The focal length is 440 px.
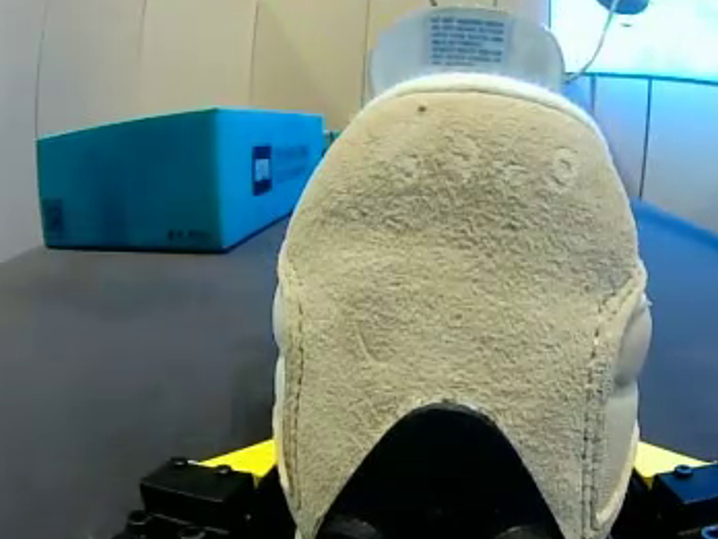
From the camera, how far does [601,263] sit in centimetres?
5.8

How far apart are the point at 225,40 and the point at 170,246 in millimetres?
2547

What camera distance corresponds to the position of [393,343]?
0.206 ft

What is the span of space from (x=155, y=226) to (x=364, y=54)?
2.18 metres

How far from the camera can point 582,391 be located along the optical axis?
0.06 meters

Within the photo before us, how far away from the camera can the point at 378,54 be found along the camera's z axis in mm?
157

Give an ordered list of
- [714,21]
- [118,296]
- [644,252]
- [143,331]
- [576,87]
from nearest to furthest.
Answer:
[143,331]
[118,296]
[644,252]
[714,21]
[576,87]

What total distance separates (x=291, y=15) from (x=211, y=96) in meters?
0.70

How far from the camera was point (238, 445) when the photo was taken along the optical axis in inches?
6.42

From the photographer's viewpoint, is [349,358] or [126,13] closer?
[349,358]

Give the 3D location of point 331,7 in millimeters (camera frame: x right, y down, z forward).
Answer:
(-243, -1542, 2271)

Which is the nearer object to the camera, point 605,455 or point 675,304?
point 605,455

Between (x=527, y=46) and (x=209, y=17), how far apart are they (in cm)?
280.9

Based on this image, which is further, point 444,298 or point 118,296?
point 118,296

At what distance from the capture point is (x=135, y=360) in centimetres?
22.5

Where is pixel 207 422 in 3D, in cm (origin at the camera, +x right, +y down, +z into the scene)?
(-6.9, 6.5, 17.6)

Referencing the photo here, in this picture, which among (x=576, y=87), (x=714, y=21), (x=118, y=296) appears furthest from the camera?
(x=576, y=87)

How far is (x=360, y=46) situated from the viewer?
7.416 ft

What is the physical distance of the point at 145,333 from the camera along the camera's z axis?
258 mm

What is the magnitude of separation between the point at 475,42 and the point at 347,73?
2.42 meters

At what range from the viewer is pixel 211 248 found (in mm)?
424

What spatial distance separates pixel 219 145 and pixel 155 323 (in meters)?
0.19

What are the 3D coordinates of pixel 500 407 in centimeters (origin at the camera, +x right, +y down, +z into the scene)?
(2.0, 2.0, 5.9)
